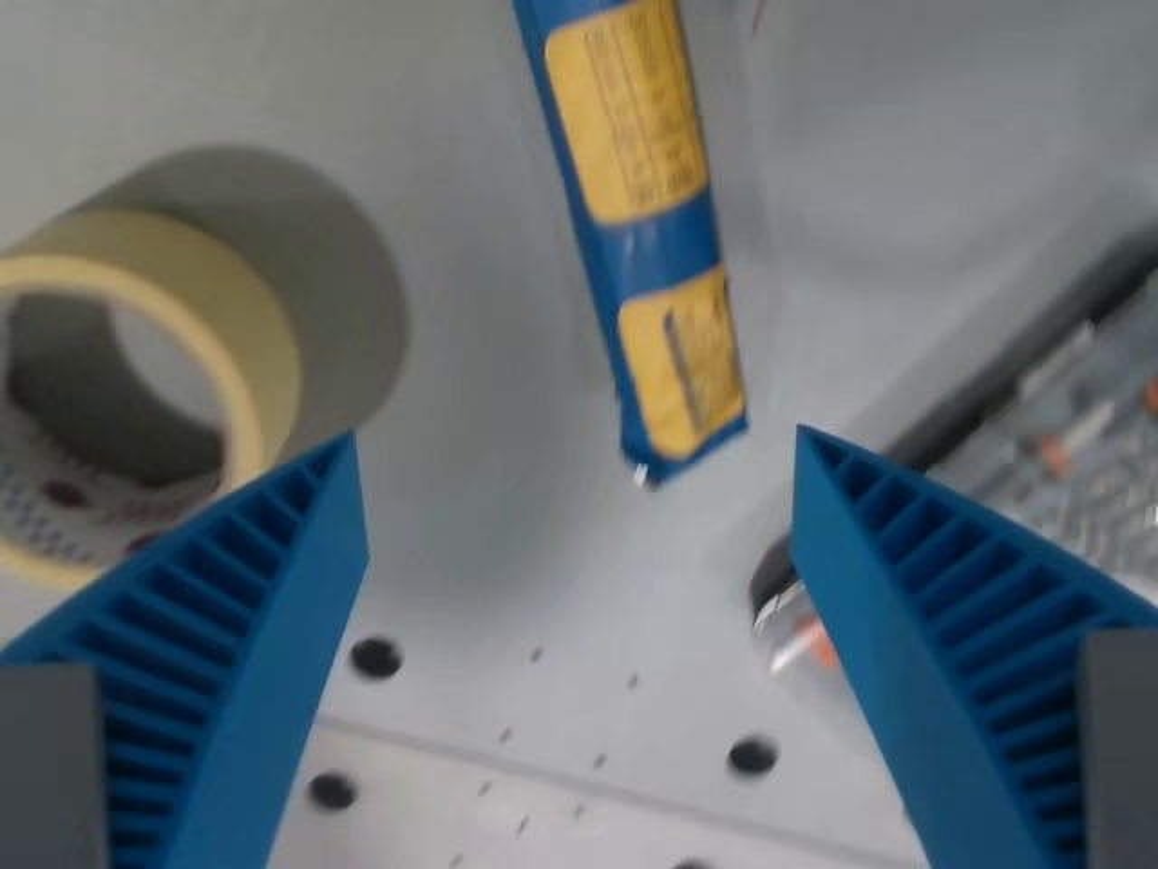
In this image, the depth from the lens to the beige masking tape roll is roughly 318 mm.
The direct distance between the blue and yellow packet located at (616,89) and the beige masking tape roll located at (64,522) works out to 198 mm.
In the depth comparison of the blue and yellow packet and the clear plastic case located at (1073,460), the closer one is the blue and yellow packet.
